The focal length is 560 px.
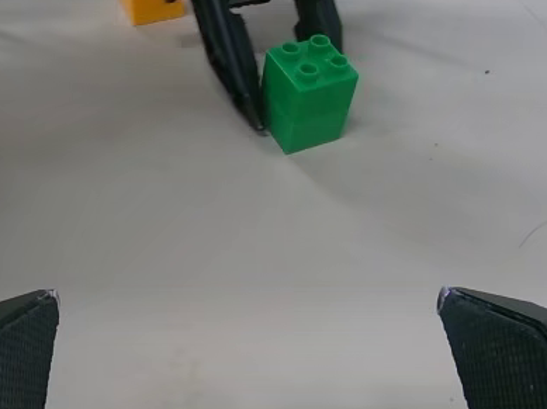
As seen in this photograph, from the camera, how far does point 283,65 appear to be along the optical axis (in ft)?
0.800

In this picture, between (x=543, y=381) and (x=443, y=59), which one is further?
(x=443, y=59)

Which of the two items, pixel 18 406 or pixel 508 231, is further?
pixel 508 231

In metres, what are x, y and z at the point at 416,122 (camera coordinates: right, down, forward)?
(0.069, -0.040, 0.289)

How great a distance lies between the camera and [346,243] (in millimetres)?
233

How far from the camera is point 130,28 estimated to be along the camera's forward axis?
12.26 inches

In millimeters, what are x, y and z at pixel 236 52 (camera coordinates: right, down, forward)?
(-17, -69, 259)

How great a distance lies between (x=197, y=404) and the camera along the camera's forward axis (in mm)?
179

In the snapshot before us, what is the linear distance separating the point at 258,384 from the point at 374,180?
11.4cm

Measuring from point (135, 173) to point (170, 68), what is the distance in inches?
3.04

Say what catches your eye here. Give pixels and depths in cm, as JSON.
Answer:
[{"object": "green cube", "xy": [308, 93], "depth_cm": 23.9}]

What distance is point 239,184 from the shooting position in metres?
0.246

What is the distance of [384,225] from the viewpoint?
243 mm

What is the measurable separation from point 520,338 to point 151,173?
187 mm

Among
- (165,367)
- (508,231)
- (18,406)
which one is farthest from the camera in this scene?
(508,231)

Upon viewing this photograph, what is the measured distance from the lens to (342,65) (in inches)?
9.66

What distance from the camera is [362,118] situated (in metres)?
0.285

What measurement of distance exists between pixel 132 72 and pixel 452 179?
0.165 metres
